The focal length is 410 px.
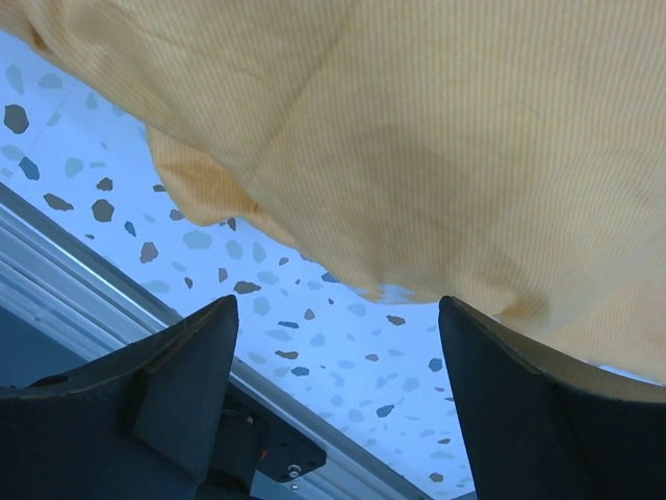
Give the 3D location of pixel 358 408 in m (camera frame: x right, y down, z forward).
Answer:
(0.016, 0.141, 0.378)

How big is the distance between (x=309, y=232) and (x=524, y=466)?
14.6 cm

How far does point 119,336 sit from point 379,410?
0.777 feet

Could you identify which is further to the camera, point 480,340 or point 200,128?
point 200,128

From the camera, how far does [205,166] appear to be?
8.88 inches

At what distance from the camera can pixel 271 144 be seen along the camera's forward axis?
17.9 cm

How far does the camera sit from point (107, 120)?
245 millimetres

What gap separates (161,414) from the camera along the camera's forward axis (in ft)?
0.285

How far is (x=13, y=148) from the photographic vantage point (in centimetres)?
25.8

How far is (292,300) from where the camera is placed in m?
0.313

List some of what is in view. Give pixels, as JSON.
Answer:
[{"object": "pillowcase", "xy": [416, 136]}]

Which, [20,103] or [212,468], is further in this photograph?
[212,468]

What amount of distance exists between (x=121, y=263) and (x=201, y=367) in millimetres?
230

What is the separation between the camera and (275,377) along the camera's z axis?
361mm

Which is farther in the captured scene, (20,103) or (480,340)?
(20,103)

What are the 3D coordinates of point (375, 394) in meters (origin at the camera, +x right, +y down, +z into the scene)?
(0.030, 0.123, 0.366)

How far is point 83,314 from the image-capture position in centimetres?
32.9

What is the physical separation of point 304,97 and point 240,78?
2.6 cm
